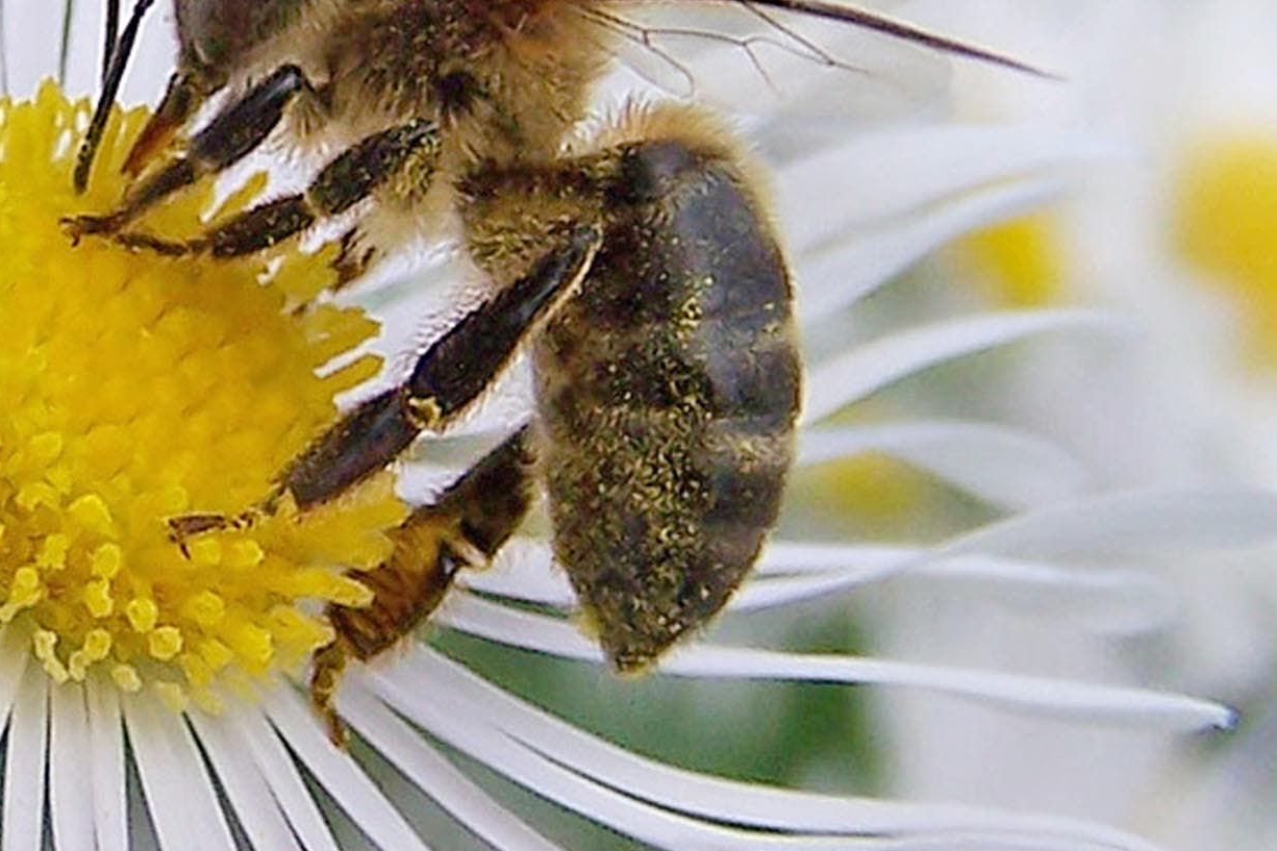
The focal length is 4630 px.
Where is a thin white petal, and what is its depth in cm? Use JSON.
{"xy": [860, 673], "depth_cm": 6.6}
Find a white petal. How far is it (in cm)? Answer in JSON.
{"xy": [772, 804], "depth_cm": 6.5}
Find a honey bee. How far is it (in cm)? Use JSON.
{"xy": [509, 164], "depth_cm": 6.2}
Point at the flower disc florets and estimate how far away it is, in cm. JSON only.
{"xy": [86, 413], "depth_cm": 6.2}
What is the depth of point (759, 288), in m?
0.061
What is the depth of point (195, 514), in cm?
6.3
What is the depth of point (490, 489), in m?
0.065
